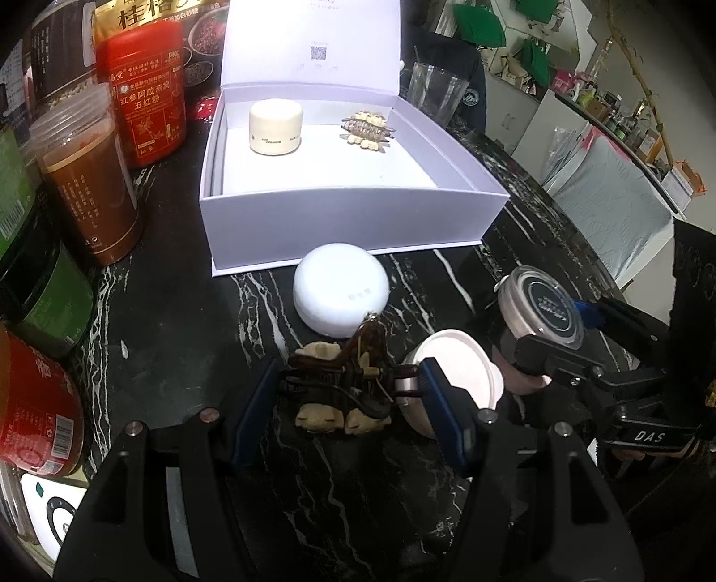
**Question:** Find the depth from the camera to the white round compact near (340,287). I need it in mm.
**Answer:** Approximately 131 millimeters

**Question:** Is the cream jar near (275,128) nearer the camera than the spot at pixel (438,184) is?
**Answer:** Yes

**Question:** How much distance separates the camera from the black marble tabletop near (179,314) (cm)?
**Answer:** Approximately 14.0 centimeters

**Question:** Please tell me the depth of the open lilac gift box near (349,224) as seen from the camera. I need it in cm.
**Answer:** Approximately 16.4 centimeters

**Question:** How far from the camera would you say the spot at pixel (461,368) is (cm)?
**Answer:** Approximately 13.2 centimeters

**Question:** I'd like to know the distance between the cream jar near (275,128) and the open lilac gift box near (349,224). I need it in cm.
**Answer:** Approximately 13.8 centimeters

